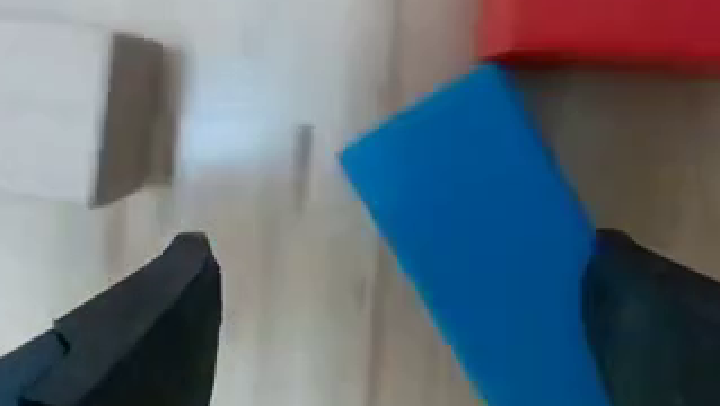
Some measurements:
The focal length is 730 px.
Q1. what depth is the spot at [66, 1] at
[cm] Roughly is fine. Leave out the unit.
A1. 14

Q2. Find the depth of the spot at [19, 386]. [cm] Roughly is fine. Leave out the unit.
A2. 6

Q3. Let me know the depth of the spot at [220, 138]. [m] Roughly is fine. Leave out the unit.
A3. 0.14

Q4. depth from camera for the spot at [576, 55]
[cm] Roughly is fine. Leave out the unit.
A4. 12

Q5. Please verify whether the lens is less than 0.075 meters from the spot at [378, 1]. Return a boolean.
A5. False

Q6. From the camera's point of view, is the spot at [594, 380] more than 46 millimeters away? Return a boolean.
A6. True

